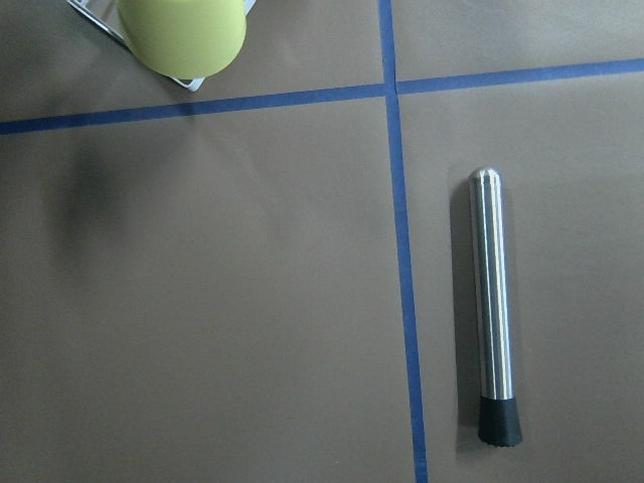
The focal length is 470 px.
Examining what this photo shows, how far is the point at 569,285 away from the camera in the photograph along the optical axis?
1.194 ft

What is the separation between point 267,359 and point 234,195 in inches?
5.26

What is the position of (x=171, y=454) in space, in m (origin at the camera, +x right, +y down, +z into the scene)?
(-0.124, 0.172, 0.383)

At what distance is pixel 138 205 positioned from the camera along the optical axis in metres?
0.373

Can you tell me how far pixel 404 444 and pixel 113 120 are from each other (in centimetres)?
34.6

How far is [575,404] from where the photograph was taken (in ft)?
1.209

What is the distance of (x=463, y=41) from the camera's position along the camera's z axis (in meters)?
0.357

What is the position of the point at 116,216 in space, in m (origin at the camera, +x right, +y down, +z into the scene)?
(-0.165, -0.022, 0.374)

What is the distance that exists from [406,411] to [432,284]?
104 millimetres

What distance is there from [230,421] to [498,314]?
8.93 inches

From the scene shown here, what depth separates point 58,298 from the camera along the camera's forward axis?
37.9cm

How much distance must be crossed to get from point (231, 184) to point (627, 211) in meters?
0.307

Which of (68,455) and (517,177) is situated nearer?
(517,177)

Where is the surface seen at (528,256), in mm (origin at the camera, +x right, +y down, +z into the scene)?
(160, 9, 364)

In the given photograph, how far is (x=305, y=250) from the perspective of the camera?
370 millimetres

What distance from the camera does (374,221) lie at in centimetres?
36.7

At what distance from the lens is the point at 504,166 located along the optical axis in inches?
14.21

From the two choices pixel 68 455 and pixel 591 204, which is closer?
pixel 591 204

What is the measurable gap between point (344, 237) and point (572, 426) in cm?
23.4

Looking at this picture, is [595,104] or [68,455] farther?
[68,455]

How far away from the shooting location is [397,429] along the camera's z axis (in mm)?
375
